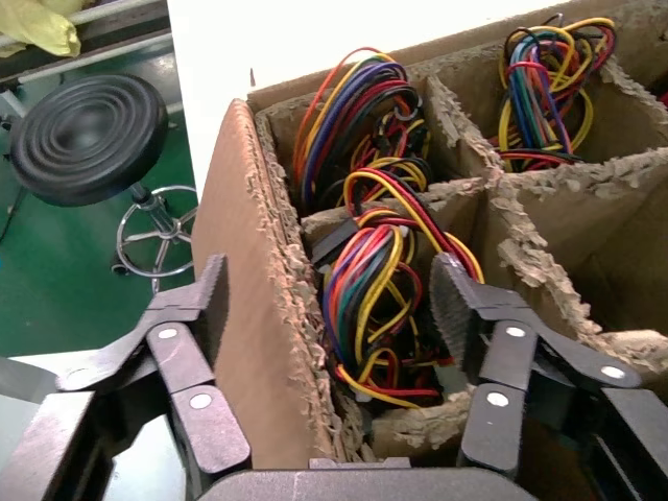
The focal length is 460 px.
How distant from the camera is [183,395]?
0.282ft

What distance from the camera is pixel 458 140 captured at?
0.228 metres

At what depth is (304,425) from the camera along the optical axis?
0.511 ft

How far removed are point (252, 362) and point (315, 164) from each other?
0.323 feet

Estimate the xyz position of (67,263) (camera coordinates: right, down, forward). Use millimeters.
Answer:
(-852, 41, 1387)

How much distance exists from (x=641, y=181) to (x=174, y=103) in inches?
62.76

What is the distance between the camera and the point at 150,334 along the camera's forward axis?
0.105 meters

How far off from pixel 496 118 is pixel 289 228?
0.143 meters

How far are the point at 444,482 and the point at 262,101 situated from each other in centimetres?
20.8

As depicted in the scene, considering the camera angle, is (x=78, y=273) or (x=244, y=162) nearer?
(x=244, y=162)

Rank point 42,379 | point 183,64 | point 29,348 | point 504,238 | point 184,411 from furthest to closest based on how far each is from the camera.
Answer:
point 29,348 > point 42,379 > point 183,64 > point 504,238 > point 184,411

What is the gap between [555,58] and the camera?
234 millimetres

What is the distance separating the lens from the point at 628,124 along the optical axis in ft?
0.798

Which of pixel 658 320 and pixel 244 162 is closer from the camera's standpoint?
pixel 244 162

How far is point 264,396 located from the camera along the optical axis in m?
0.190

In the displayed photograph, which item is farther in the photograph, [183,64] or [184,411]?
[183,64]

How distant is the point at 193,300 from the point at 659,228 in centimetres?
23.6

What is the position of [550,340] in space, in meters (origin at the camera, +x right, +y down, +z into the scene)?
(0.051, 0.021, 0.110)

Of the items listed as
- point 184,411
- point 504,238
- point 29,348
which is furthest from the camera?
point 29,348

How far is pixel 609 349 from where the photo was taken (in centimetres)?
16.8

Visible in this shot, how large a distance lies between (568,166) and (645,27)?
11.9cm

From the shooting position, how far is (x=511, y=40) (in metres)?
0.231

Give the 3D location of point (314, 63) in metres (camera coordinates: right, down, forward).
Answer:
(-0.028, -0.254, 0.619)
